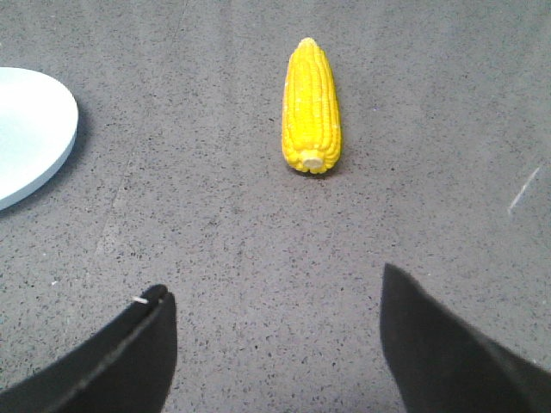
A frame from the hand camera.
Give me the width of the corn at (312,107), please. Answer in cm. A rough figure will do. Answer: 5
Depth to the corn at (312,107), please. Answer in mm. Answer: 365
